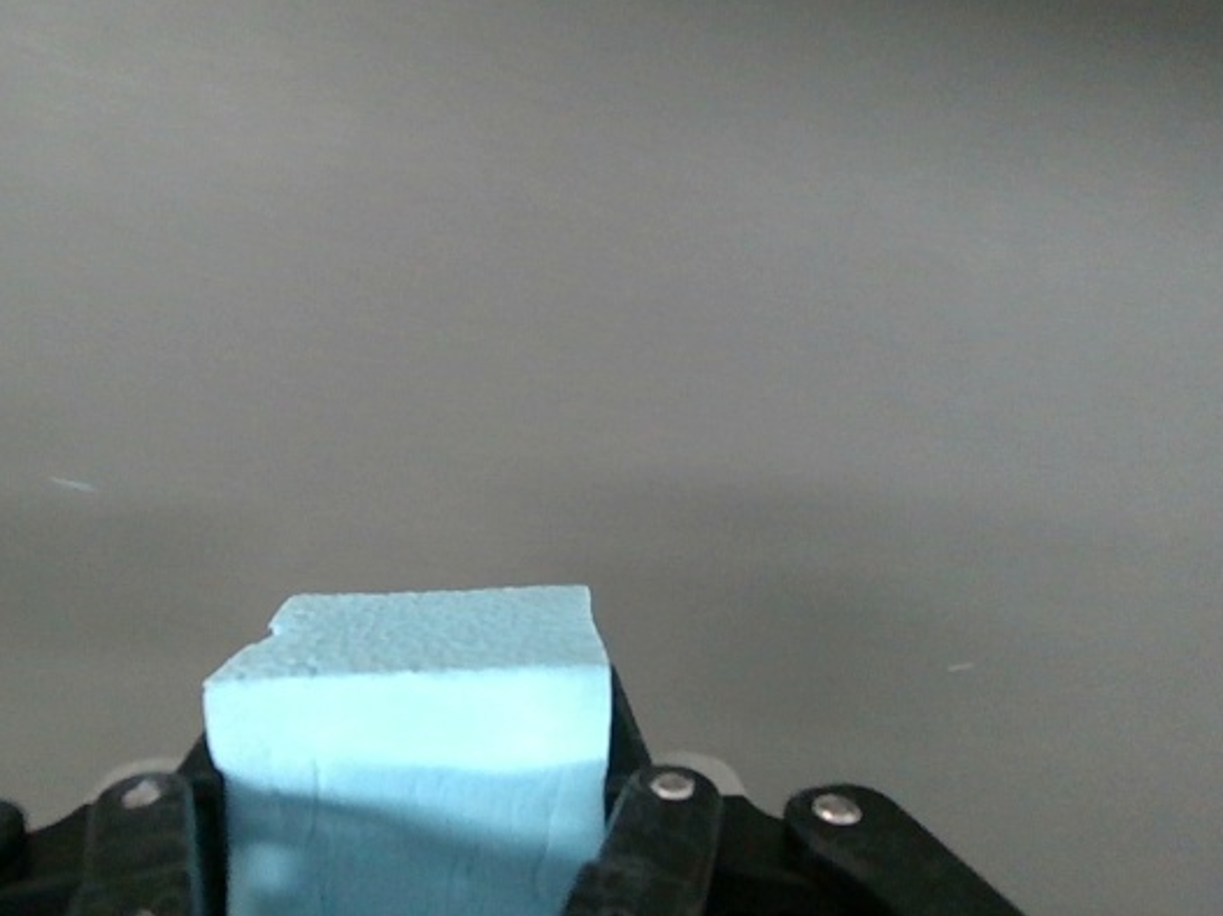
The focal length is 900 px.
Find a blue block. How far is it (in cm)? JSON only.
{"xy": [408, 745], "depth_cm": 12.7}
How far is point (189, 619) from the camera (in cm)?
41.9
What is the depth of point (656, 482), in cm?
41.6
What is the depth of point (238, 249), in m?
0.395
